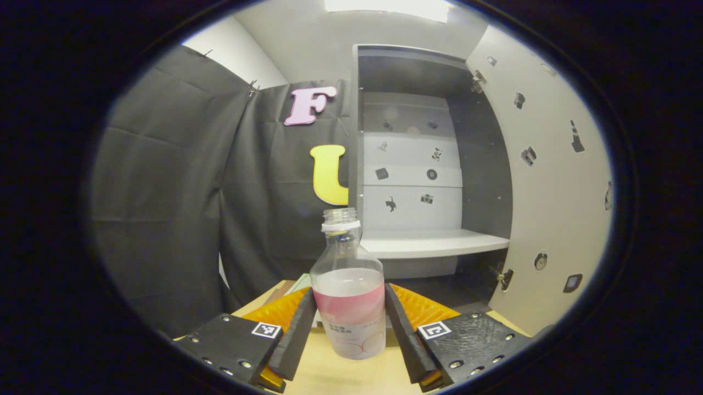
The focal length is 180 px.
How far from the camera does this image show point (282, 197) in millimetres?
844

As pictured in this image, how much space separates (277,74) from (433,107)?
2.273 m

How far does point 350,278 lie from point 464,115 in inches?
27.04

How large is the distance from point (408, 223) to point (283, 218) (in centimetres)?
60.0

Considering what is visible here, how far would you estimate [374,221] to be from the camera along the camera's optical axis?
2.024 ft

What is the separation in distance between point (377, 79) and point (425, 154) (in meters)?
0.386

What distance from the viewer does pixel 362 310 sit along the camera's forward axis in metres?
0.108

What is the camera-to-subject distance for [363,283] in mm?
113

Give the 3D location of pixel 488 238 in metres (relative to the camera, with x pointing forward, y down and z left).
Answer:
(0.343, 0.115, -0.359)

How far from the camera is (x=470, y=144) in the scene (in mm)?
474

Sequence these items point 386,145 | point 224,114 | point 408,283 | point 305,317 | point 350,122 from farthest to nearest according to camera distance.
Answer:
point 224,114
point 386,145
point 408,283
point 350,122
point 305,317

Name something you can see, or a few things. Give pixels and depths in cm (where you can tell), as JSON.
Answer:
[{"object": "wooden table", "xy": [329, 373]}, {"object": "cabinet", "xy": [428, 164], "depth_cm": 59.6}, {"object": "bottle", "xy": [347, 291], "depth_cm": 10.9}]

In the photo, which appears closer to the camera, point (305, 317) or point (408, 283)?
point (305, 317)

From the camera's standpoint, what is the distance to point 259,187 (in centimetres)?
84.3

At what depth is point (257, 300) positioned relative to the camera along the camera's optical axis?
552 mm

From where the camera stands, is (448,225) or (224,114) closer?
(448,225)

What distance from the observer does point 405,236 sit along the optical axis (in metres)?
0.461

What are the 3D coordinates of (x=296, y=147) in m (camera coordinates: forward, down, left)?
(0.863, -0.317, 0.285)
